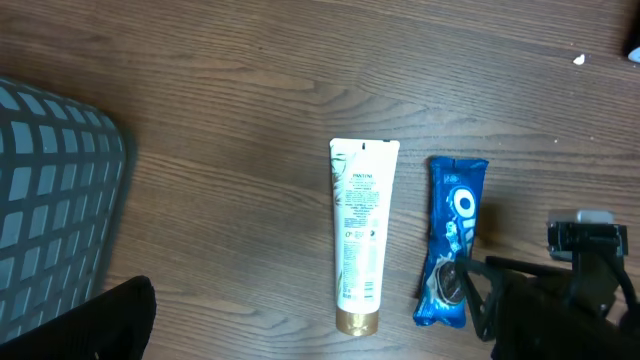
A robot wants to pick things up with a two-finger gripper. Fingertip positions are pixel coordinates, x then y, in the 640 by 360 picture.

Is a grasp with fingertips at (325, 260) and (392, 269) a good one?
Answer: Yes

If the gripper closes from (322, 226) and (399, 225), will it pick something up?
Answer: Yes

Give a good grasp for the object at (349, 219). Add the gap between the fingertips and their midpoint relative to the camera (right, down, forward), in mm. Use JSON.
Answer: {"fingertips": [[325, 230], [394, 237]], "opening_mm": 80, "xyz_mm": [43, 60, 377]}

